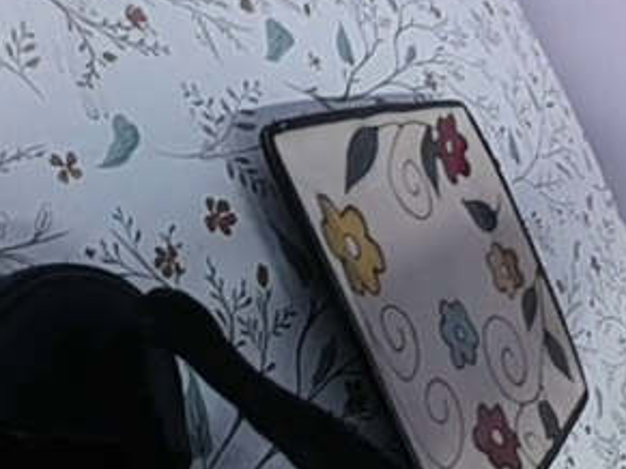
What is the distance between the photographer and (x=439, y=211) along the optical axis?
0.40 metres

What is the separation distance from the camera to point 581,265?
571 millimetres

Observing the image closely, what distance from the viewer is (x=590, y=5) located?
718 millimetres

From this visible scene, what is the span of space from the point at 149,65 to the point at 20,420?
6.84 inches

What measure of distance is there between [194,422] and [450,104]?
0.916 ft

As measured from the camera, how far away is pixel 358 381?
1.020ft

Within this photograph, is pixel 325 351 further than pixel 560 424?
No

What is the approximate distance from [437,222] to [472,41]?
239 millimetres

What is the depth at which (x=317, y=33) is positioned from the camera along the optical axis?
39.5cm

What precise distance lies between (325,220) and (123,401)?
0.508 feet

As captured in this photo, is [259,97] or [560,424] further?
[560,424]

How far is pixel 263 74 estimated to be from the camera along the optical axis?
0.34m

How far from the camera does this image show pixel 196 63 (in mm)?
312

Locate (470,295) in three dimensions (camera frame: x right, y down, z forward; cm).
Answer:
(8.6, 3.3, 39.3)

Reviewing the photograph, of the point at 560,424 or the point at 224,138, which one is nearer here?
the point at 224,138

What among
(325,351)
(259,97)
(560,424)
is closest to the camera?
(325,351)

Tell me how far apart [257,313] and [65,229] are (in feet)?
0.28

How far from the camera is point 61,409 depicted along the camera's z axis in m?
0.16

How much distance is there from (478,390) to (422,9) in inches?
11.44

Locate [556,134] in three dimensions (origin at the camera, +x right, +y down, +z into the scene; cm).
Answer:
(22.0, -9.2, 63.8)

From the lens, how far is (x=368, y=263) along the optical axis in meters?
0.33

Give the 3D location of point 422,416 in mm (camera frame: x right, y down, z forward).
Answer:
(49, 80, 314)

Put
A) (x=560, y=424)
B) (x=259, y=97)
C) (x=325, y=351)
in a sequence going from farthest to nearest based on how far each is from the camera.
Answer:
(x=560, y=424) > (x=259, y=97) > (x=325, y=351)
